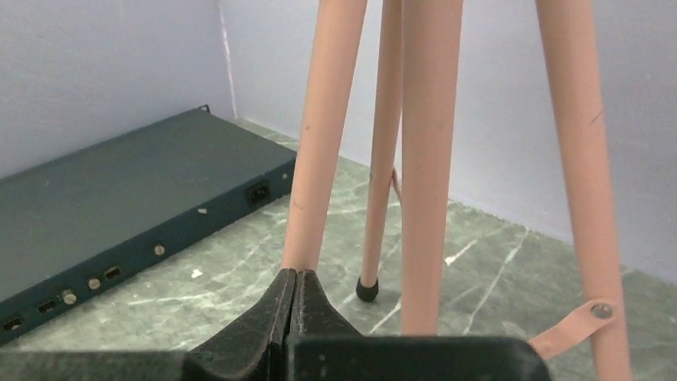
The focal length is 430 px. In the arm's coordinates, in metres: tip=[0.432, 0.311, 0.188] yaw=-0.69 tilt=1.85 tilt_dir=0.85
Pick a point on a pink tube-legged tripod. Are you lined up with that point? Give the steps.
Pink tube-legged tripod: at (421, 14)
Spot straight below the gripper: (298, 278)
Gap right in the image ≈ 0.042 m
Gap up in the image ≈ 0.009 m
Image right, in the arm's axes = (cos(yaw), sin(yaw)) = (cos(-0.69), sin(-0.69)) = (0.771, -0.637)
Image up, in the arm's axes = (-sin(yaw), cos(yaw)) = (0.637, 0.771)
Move = gap right × image right + gap up × image up = 0.042 × (0.771, -0.637) + 0.009 × (0.637, 0.771) = (0.038, -0.020) m
New position = tip + move = (0.432, 0.311) + (0.038, -0.020) = (0.470, 0.291) m
Length of the move = √(0.038² + (-0.020)²) = 0.043 m
Lined up (within 0.02 m)? 0.043 ≥ 0.02, so no
